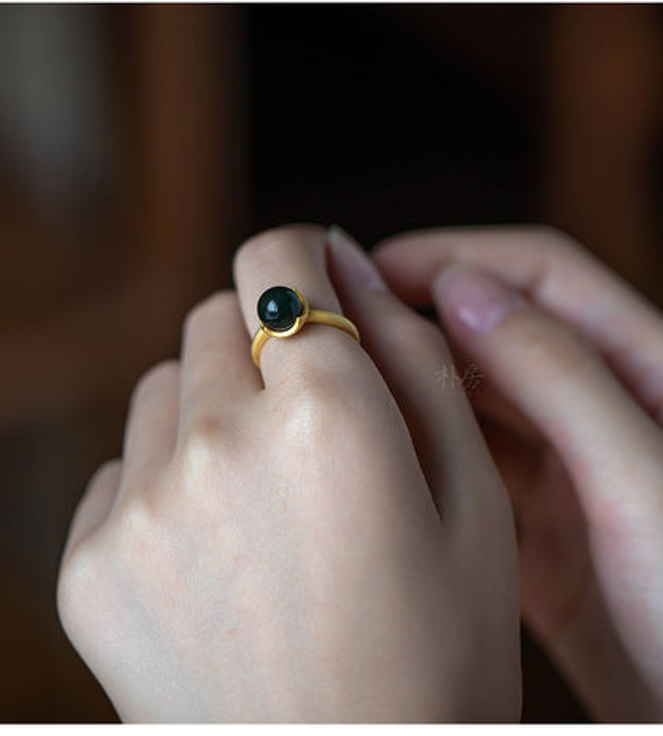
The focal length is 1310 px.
Query: Range to the gold ring at (290, 317), in meters? Number only.
Result: 0.240
